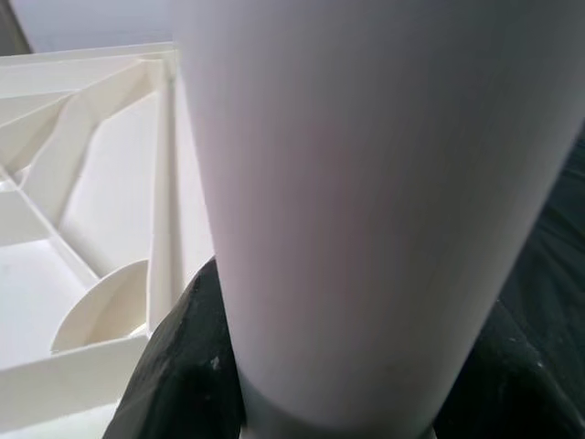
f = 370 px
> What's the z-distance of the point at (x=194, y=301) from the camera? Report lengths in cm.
Estimated at 6.3 centimetres.
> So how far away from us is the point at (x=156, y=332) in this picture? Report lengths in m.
About 0.062 metres.
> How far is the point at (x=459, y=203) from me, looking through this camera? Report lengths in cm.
Somewhere near 4.8 centimetres.
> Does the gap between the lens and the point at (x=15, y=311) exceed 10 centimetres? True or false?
True
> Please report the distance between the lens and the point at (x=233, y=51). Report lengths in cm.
Depth: 4.3 centimetres.
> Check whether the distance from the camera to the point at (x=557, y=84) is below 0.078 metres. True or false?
True
